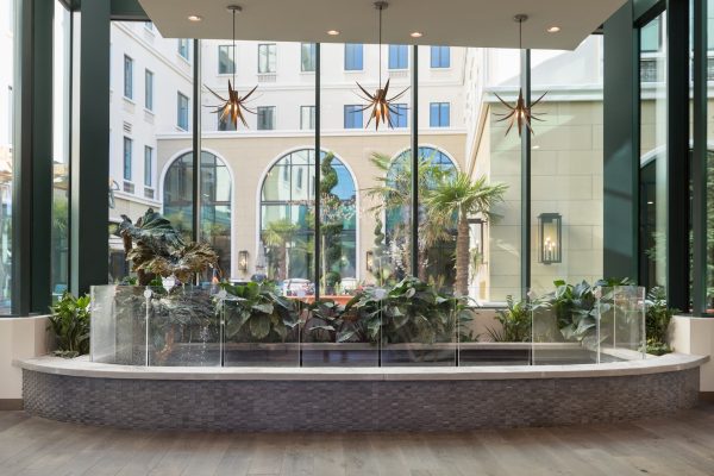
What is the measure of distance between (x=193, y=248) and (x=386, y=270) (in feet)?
7.58

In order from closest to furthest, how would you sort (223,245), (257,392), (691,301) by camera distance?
(257,392)
(691,301)
(223,245)

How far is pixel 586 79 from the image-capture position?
789 centimetres

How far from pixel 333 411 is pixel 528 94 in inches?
188

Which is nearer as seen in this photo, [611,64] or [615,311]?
[615,311]

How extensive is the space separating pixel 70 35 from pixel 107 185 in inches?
67.3

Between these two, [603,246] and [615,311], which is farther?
[603,246]

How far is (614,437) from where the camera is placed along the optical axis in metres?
4.82

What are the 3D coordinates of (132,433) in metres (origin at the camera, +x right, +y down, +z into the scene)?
(-1.68, 1.46, 4.90)

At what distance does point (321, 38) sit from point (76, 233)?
3285 millimetres

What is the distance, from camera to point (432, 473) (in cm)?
406

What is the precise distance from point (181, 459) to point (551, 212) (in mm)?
5281

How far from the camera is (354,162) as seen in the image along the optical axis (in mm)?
7711

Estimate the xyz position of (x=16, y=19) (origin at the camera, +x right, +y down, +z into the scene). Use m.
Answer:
(-3.15, -2.02, 6.05)

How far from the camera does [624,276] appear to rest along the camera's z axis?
24.6 ft

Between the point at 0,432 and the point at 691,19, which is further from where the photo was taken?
the point at 691,19

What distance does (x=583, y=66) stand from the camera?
25.9 ft

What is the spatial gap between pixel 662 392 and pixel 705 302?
126cm

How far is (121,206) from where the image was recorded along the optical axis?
7.43 metres

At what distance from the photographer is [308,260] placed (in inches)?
299

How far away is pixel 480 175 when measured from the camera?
7766 millimetres

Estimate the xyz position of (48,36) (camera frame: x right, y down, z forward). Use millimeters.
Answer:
(-3006, -1963, 6375)

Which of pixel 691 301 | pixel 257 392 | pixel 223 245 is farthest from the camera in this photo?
pixel 223 245
